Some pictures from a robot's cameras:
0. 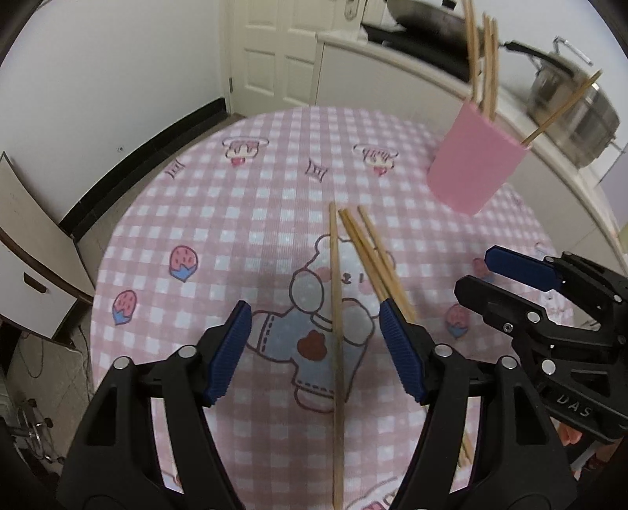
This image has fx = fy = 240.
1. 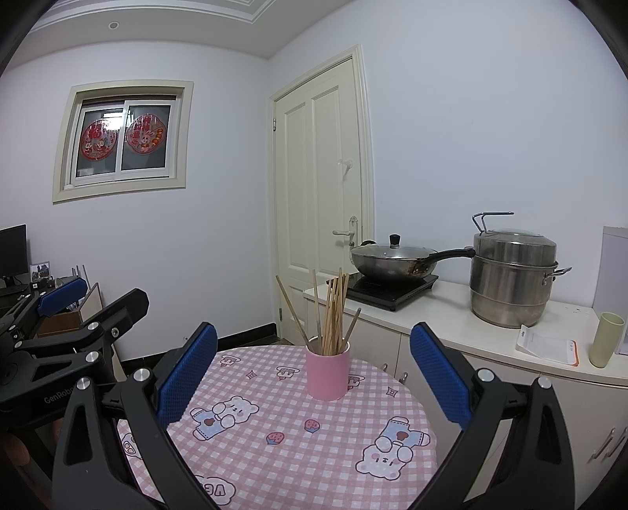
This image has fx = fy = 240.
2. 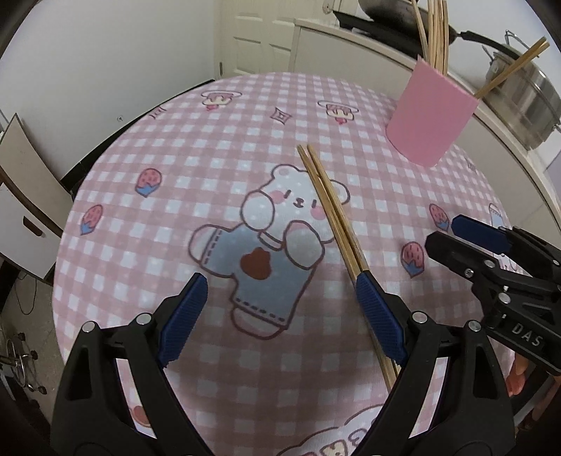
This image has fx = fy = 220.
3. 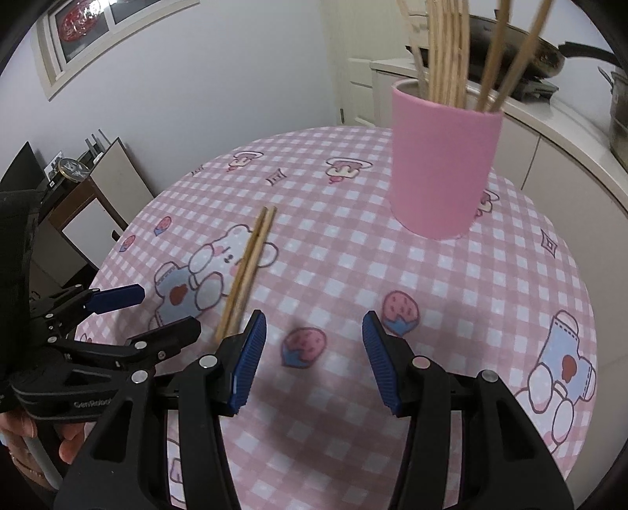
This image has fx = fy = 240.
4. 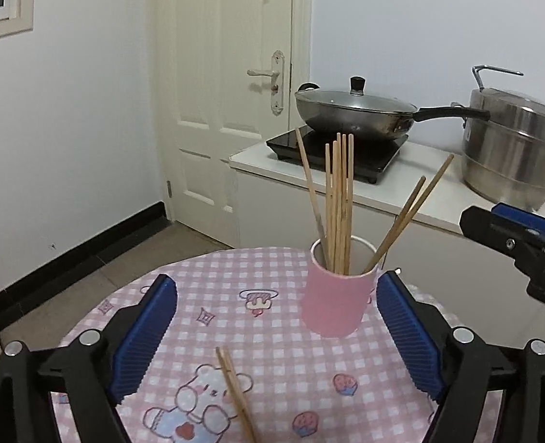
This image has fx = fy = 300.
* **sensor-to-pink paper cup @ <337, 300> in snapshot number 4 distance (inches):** 12.6
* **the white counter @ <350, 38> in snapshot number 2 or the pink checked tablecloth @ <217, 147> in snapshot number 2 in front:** pink checked tablecloth
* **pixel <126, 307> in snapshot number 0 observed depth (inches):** 5.7
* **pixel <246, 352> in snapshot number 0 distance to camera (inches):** 5.8
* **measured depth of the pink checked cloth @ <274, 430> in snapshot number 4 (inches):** 9.9
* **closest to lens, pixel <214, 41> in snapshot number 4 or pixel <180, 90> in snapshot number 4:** pixel <214, 41> in snapshot number 4
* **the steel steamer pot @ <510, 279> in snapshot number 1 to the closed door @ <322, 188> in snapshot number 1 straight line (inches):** 46.4
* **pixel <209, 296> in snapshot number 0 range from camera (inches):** 6.4
